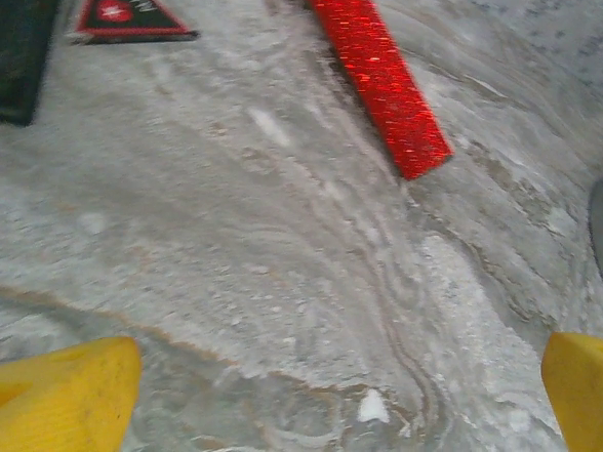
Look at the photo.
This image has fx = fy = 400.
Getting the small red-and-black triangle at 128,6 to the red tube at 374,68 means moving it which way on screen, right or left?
Right.
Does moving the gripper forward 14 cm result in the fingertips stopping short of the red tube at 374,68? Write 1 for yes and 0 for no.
1
